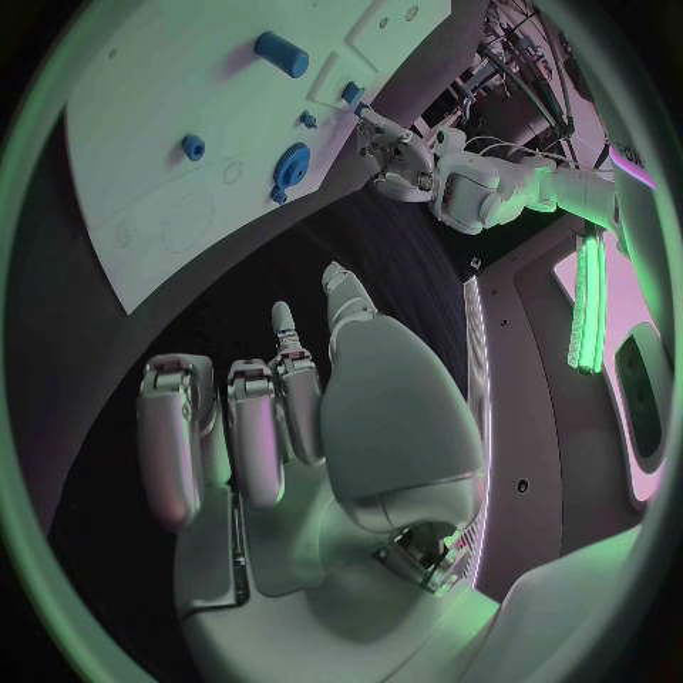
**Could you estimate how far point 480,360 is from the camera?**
roughly 157 cm

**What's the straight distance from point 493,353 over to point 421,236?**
roughly 128 cm

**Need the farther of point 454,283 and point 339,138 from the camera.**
point 454,283

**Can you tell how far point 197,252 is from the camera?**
roughly 19 cm

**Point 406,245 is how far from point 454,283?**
roughly 123 cm

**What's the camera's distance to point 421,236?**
roughly 198 cm

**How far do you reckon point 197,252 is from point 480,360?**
roughly 210 cm

